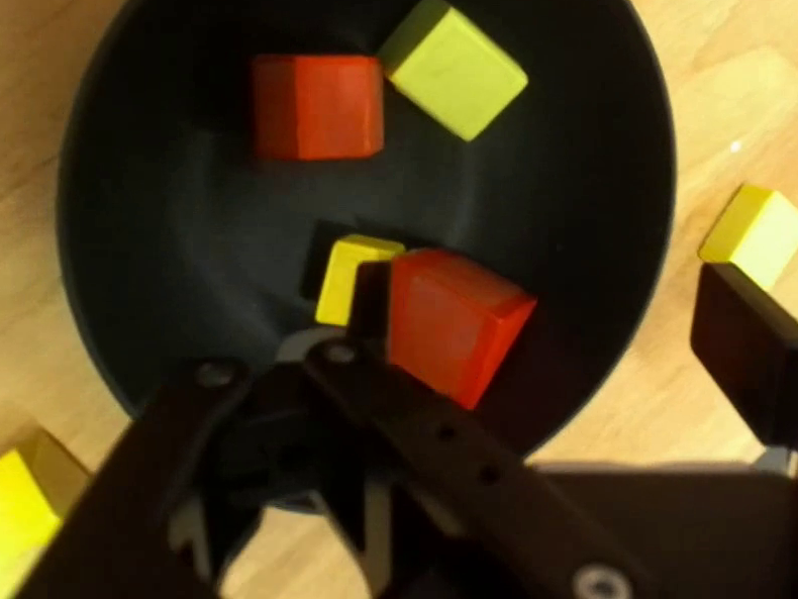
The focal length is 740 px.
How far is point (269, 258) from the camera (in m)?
0.244
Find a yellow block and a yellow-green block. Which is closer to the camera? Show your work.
Yellow block: pixel (763, 226), depth ~ 30.8 cm
Yellow-green block: pixel (447, 67), depth ~ 22.3 cm
Depths: 22.3 < 30.8
Closer to the camera: yellow-green block
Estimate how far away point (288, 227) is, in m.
0.245
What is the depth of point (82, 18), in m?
0.214
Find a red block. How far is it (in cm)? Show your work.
Pixel: (318, 92)
Edge pixels: (255, 107), (382, 107)
Size in the image = 382 - 255 = 127 px
Actual size ~ 3.6 cm
Distance = focal length * actual size / size in the image = 740 * 3.6 / 127 = 21.0 cm
